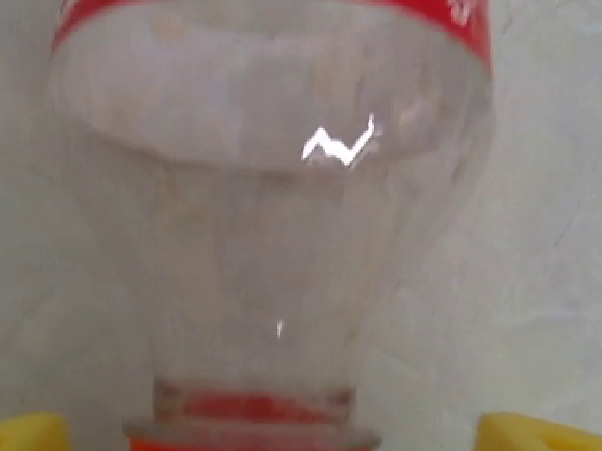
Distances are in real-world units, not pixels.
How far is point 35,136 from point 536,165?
0.347 feet

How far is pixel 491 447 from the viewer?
0.09 meters

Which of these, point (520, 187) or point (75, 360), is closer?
point (75, 360)

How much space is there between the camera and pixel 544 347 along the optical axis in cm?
13.2

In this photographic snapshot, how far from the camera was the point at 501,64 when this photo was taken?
0.14 meters

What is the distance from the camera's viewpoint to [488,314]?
0.13m

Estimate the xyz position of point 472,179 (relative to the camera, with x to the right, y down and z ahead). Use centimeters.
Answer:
(3.7, -1.0, 13.6)

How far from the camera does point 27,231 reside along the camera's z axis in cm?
10.4

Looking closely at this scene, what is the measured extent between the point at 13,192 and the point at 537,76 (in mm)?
117

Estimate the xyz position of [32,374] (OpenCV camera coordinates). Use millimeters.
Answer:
(-44, 24, 100)

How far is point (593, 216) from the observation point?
0.14 m

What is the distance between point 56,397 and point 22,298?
17 millimetres

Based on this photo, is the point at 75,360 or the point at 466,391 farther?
the point at 466,391

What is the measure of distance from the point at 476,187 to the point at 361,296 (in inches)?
1.46

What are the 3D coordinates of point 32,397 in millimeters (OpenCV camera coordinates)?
(-44, 28, 99)

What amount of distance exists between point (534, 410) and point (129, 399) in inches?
3.15

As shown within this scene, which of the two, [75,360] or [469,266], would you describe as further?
[469,266]

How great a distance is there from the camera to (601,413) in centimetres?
13.3

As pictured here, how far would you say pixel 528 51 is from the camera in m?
0.15

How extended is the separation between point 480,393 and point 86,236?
0.08 metres

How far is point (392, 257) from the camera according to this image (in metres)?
0.12
